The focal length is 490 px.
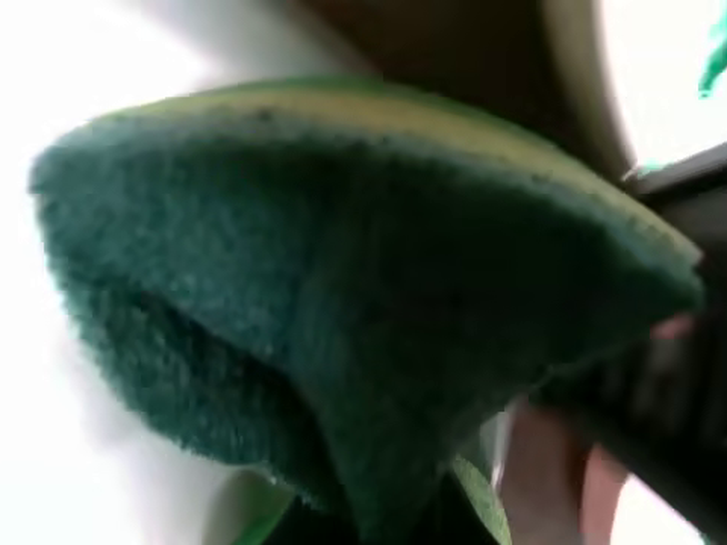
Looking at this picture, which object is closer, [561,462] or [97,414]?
[97,414]

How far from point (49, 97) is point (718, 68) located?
147mm

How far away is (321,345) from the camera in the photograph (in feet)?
0.223

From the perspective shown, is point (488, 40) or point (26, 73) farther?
point (488, 40)

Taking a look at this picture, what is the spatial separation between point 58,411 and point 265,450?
0.041 meters

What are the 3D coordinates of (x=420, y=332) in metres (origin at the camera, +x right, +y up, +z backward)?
(0.008, -0.008, -0.066)

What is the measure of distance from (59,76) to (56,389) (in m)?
0.050

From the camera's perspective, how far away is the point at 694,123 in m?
0.123

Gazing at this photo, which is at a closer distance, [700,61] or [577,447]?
[700,61]

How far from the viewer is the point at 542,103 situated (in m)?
0.105

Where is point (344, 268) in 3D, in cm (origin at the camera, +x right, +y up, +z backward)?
(-0.2, 0.0, -6.6)

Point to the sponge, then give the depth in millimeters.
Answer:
(352,288), 66 millimeters

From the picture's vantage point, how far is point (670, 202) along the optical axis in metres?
0.071

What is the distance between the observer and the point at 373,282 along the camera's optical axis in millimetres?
66

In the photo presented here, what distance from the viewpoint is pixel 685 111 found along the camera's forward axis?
0.395 ft

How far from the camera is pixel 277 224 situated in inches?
2.60

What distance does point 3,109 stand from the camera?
0.071 meters

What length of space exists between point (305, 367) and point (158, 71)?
5.0 cm
